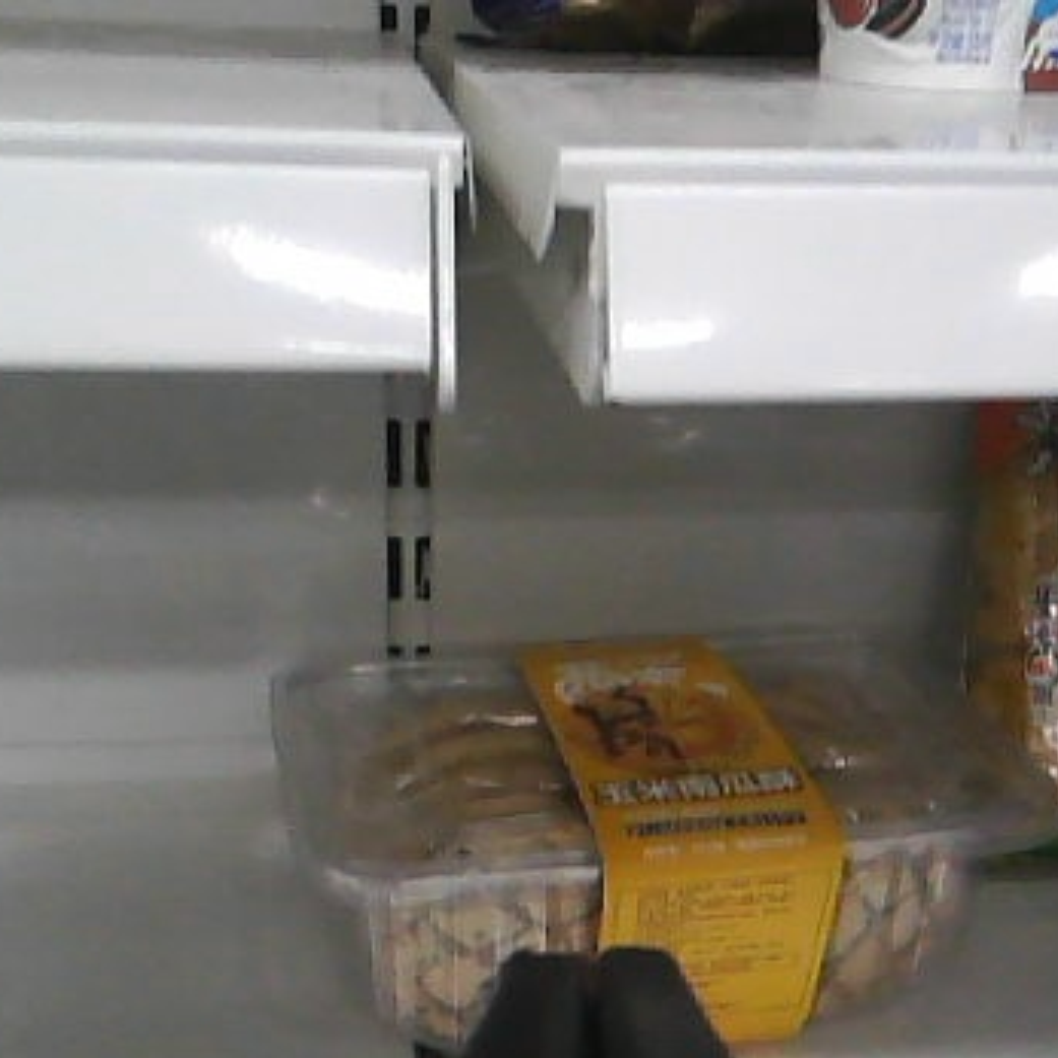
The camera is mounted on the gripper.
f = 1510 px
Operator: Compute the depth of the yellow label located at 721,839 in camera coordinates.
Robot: 0.436 m
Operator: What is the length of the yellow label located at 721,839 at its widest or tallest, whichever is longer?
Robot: 0.144 m
